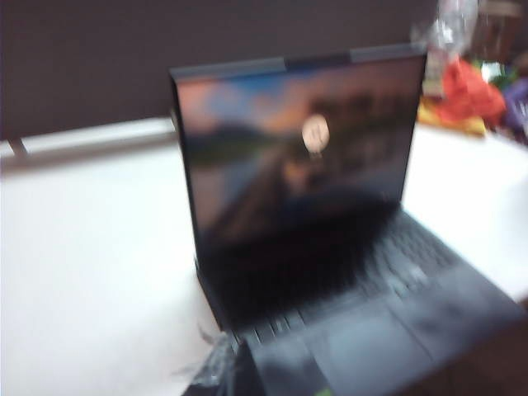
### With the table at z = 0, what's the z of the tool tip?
The drop is 30.3 cm.

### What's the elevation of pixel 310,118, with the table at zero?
Its height is 19.9 cm.

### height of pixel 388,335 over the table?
It's 1.6 cm up.

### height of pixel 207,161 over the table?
Its height is 16.8 cm.

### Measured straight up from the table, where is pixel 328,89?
It's 23.2 cm up.

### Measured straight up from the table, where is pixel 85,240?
It's 0.0 cm up.

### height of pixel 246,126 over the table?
Its height is 20.2 cm.

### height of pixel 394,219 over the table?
Its height is 1.6 cm.

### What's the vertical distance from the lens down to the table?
The camera is at 38.9 cm.

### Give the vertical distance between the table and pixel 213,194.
Its height is 12.3 cm.

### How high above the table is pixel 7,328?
Its height is 0.0 cm.

